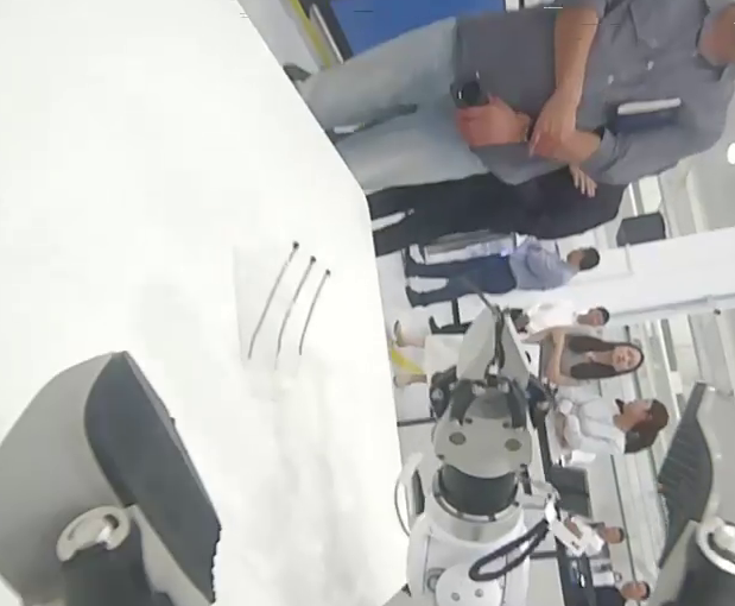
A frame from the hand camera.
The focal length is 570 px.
Does the spot at column 182, row 502 sit beyond the 220 millimeters mark from the camera? True or false? Answer: False
Give me the direct distance from the spot at column 690, row 333 to the spot at column 272, row 370. Use millimetres. No need to be exact. Answer: 4387 millimeters
I'd like the distance from the camera to the spot at column 272, row 370. Use millimetres. No need to be exact. Answer: 499 millimeters
Quick one: the spot at column 352, row 10 or the spot at column 690, row 333, which is farther out from the camera? Answer: The spot at column 690, row 333
depth of the spot at column 255, row 453
Use millimetres. No need to be exact. Answer: 441 millimeters
How far does the spot at column 330, row 278 lie from the point of view of this shot? Use millimetres. No need to be exact. Answer: 684 millimeters
